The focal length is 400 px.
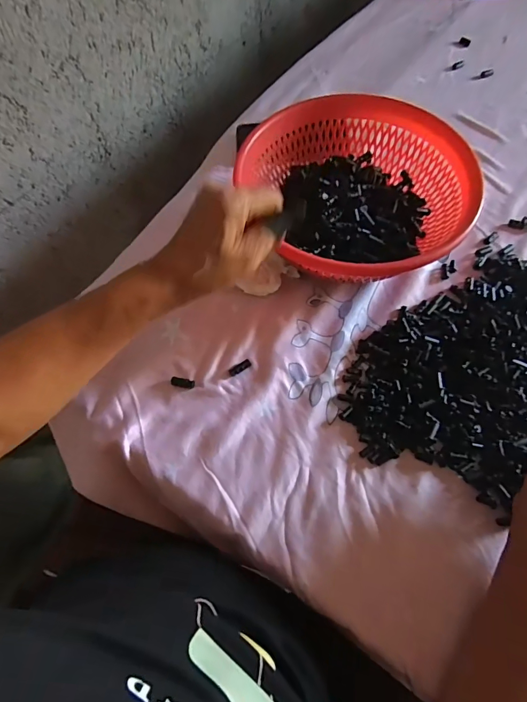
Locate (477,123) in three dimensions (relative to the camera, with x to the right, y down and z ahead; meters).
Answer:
(0.311, -0.331, 0.589)

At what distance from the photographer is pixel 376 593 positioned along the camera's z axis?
351 millimetres

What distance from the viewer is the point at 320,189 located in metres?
0.459

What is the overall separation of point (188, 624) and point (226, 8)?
0.929 m

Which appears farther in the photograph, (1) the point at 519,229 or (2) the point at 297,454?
(1) the point at 519,229

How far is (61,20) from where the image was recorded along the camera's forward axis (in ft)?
1.783

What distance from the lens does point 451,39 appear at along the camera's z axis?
0.666 m

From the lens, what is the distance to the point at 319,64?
0.664 metres

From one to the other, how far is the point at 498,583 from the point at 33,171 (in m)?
0.780

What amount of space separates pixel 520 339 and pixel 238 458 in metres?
0.314

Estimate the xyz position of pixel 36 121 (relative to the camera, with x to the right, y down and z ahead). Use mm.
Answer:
(-331, -335, 591)

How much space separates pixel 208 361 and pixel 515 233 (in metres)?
0.410

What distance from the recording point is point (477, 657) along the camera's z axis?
0.313m

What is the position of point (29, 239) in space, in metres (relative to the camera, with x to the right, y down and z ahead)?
(-0.395, -0.189, 0.682)

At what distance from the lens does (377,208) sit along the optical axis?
455 mm

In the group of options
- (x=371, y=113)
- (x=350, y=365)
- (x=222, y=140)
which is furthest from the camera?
(x=222, y=140)

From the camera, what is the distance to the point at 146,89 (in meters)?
0.704

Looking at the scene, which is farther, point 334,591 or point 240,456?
point 240,456

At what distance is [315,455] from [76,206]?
24.30 inches

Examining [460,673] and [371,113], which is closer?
[460,673]

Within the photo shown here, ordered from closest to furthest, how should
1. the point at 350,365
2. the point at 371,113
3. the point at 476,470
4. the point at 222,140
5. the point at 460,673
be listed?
the point at 460,673, the point at 476,470, the point at 350,365, the point at 371,113, the point at 222,140

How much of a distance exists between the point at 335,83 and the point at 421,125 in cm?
25.8

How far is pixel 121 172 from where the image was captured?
75.9 centimetres
